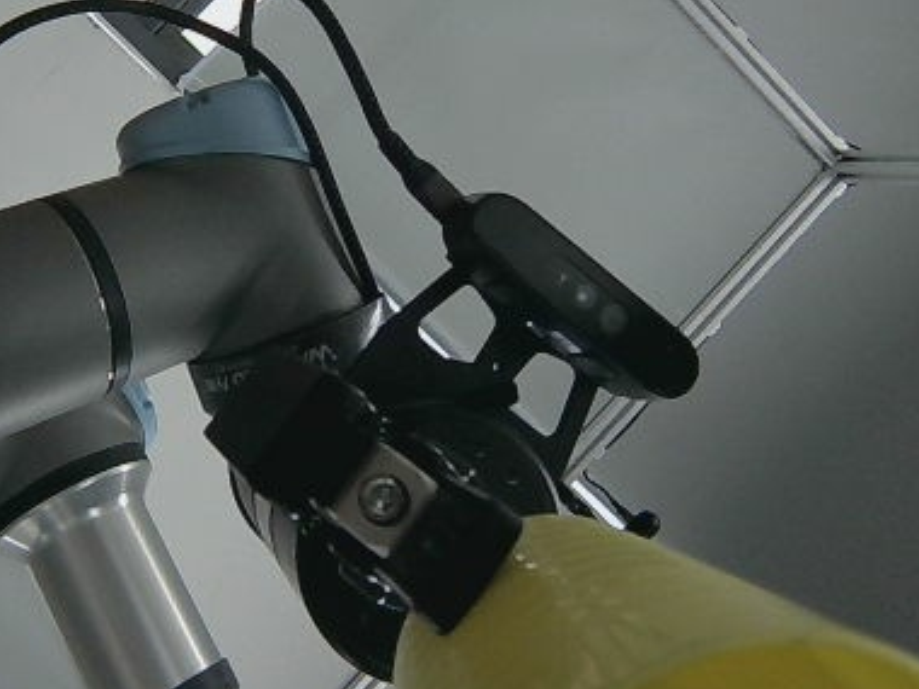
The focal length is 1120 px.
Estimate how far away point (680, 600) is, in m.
0.153
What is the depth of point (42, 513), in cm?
59.9
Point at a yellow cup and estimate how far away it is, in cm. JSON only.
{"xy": [615, 663], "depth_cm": 14.0}
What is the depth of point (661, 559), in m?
0.168
